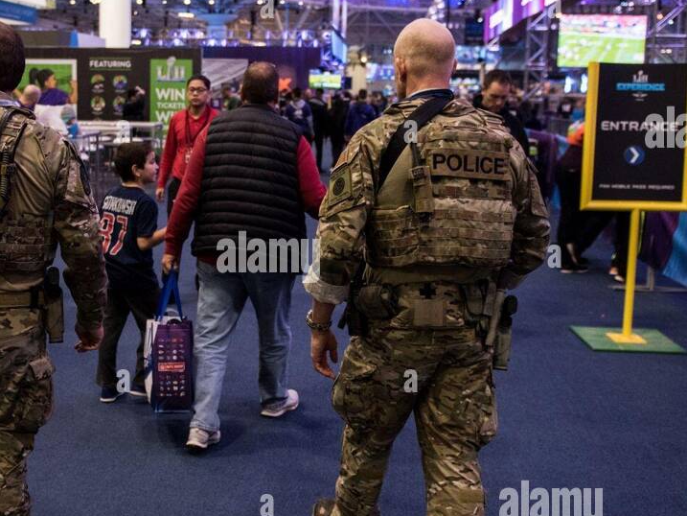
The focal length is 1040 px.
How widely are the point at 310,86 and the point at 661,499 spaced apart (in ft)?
94.3

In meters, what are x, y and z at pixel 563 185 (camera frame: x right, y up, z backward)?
(2.34, 0.77, -11.31)

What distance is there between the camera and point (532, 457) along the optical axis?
17.1 ft

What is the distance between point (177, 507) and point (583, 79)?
76.3ft

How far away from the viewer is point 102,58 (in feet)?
55.8

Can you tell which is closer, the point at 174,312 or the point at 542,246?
the point at 542,246

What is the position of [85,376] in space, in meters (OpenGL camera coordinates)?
(-1.63, -0.75, -6.46)

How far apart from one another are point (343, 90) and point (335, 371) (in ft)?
79.2

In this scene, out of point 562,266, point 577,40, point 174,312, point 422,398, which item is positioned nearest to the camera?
point 422,398

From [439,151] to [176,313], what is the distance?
2.71 meters

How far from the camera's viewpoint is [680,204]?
7.61 meters

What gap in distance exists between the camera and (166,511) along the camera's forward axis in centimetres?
437

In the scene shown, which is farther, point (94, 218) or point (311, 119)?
point (311, 119)

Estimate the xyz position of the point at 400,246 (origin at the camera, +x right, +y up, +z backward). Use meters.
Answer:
(0.17, 0.03, -3.21)

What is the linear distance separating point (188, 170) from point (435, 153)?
2055mm

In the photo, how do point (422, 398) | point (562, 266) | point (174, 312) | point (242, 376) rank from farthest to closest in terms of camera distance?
point (562, 266) > point (242, 376) > point (174, 312) > point (422, 398)

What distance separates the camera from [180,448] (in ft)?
17.0

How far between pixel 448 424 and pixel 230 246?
190cm

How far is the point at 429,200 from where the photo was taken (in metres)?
3.15

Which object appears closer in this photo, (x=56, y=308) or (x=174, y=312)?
(x=56, y=308)

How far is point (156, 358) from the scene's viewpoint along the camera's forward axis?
5.37m

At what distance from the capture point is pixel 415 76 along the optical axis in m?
3.33

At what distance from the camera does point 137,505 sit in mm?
4417
